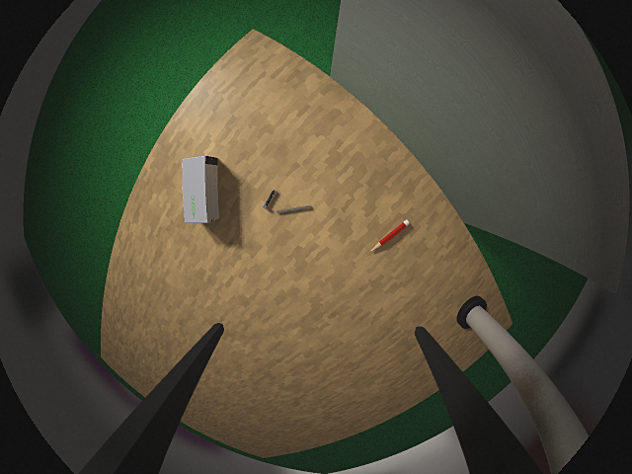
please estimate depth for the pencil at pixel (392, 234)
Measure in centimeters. 35.2 centimeters
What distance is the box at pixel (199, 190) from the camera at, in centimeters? 29.6 centimeters
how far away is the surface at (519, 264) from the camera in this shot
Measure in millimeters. 1252 millimeters
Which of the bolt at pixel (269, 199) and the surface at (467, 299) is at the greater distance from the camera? The surface at (467, 299)
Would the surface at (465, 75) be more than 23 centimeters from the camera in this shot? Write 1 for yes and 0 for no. 1
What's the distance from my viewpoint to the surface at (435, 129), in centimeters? 60.6 centimeters
